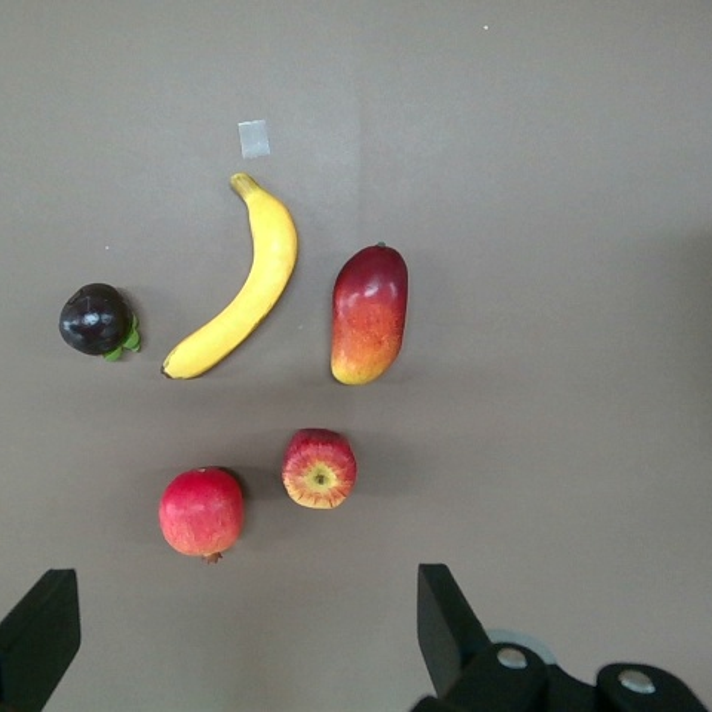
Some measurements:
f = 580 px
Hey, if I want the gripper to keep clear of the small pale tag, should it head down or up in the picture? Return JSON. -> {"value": "down"}
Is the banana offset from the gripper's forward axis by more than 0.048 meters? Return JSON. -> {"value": true}
